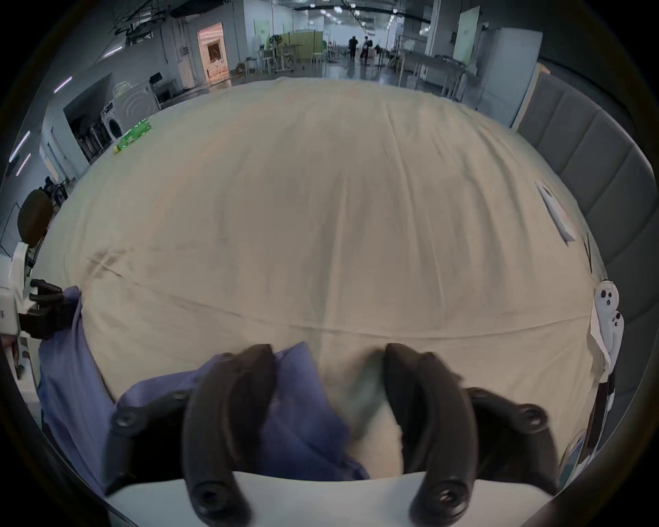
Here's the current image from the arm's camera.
Between the surface at (341, 406) and the surface at (268, 102), the one that comes first in depth is the surface at (341, 406).
Relative to the camera, the surface at (188, 256) sits at a depth of 131 mm.
Going straight from the surface at (232, 118) to the surface at (268, 102) covers 94 mm.
Comparing the surface at (232, 118) and the surface at (206, 342), the smaller distance from the camera belongs to the surface at (206, 342).
In the real scene, the surface at (206, 342) and the surface at (204, 278) are separated by 47 mm, point to point.
From the viewpoint of this photo, the surface at (204, 278) is 123 mm away.
The depth of the surface at (324, 274) is 128 mm.
